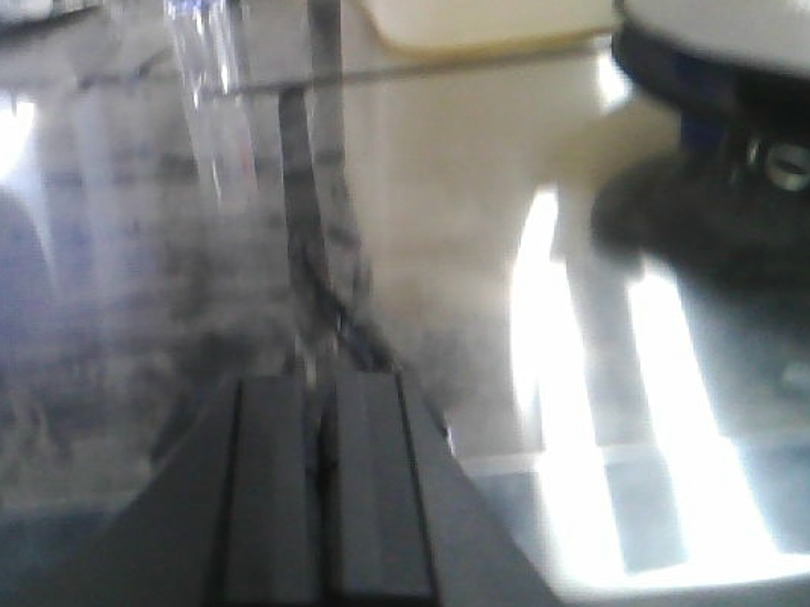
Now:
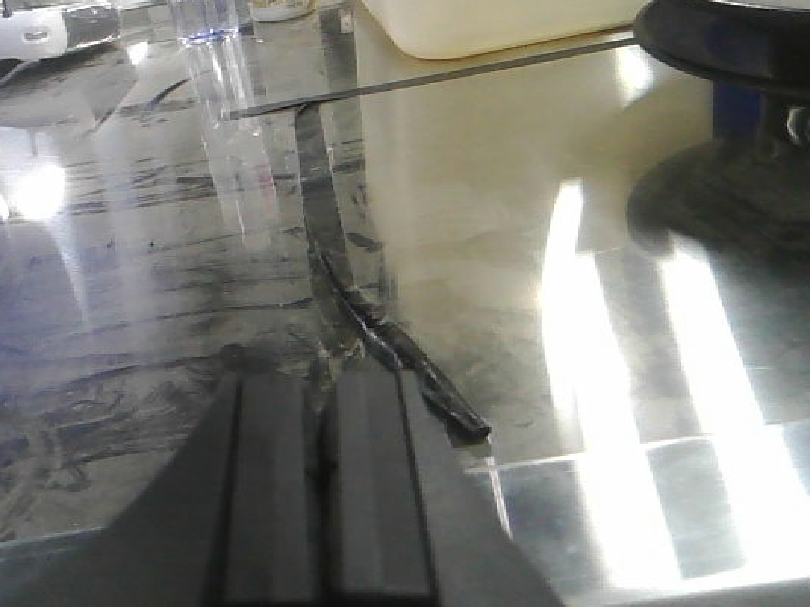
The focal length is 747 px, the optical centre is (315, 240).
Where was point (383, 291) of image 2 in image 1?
[358, 287]
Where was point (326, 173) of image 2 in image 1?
[307, 162]
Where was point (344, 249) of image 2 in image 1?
[322, 241]
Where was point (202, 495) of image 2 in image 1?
on the gripper
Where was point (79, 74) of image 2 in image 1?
[61, 35]
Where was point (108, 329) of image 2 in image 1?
[91, 307]
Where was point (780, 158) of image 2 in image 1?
[736, 184]
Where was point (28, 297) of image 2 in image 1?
[11, 269]
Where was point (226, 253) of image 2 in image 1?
[205, 239]
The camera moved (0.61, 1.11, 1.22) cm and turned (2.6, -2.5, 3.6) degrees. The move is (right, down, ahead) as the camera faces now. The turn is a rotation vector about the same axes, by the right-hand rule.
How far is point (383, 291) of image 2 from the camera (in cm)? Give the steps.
Match in image 1: (358, 287)
Lens distortion: small
Corrected for the turn = (358, 287) rotated by (-2.6, 2.5, -3.6) degrees = (395, 318)
Disparity in y = 318 − 291 = 27 px
Pixels from centre = 318 − 240 = 78 px
Depth = (focal length × move down − pixels from centre × move ahead) ÷ disparity = (747 × 1.11 − 78 × 1.22) ÷ 27 = (829.17 − 95.16) ÷ 27 = 734.01 ÷ 27 = 27.2 cm
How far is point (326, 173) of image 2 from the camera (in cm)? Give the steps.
Match in image 1: (307, 162)
Lens distortion: small
Corrected for the turn = (307, 162) rotated by (-2.6, 2.5, -3.6) degrees = (336, 196)
Disparity in y = 196 − 173 = 23 px
Pixels from centre = 196 − 240 = -44 px
Depth = (focal length × move down − pixels from centre × move ahead) ÷ disparity = (747 × 1.11 − (-44) × 1.22) ÷ 23 = (829.17 − (-53.68)) ÷ 23 = 882.85 ÷ 23 = 38.4 cm
